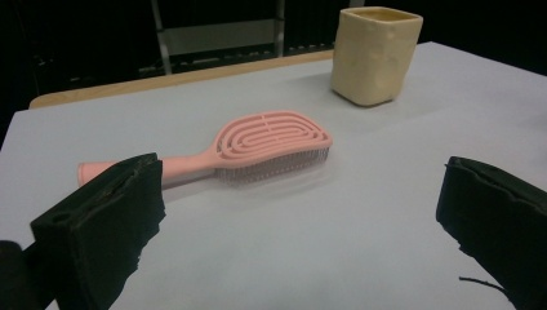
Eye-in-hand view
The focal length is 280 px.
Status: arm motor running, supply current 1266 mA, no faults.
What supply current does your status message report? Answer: 1266 mA
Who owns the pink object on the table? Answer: Can't tell from the photo.
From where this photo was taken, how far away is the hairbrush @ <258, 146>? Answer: I'd estimate 24.9 cm.
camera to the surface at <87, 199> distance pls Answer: Looks like 6.2 cm.
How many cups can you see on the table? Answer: Just one.
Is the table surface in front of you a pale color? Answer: Yes, the table surface is whitish.
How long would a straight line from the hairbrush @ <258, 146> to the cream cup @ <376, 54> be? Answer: roughly 19.8 cm
